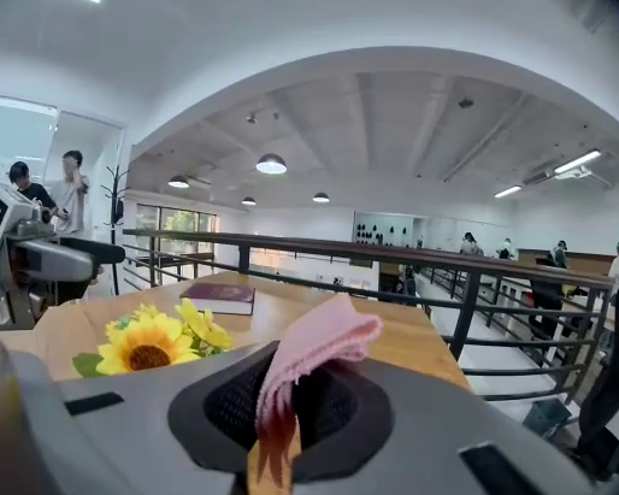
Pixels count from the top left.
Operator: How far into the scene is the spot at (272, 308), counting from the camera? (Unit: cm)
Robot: ~55.6 cm
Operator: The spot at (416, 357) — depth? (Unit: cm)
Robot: ~35.5 cm
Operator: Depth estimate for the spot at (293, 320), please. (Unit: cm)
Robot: ~48.9 cm
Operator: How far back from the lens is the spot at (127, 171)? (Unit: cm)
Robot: ~152.1 cm
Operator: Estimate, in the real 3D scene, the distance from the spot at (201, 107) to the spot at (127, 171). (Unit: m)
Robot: ~1.329 m
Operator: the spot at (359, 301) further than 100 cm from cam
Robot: No
